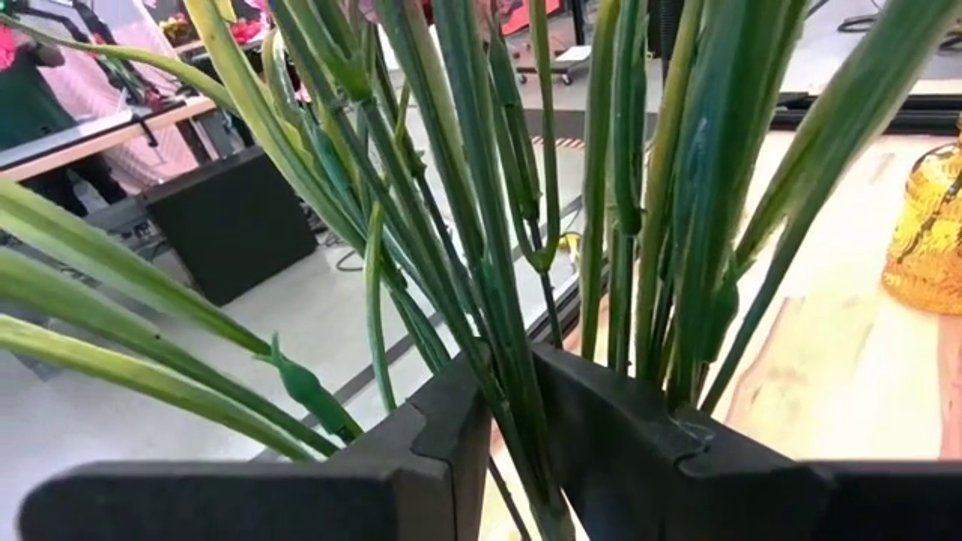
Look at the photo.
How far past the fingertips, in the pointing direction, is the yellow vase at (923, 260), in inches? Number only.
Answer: 8.7
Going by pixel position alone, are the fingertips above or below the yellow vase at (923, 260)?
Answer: below
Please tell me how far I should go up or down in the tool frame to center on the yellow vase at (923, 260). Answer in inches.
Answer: down by 1.9
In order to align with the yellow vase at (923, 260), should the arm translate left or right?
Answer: right
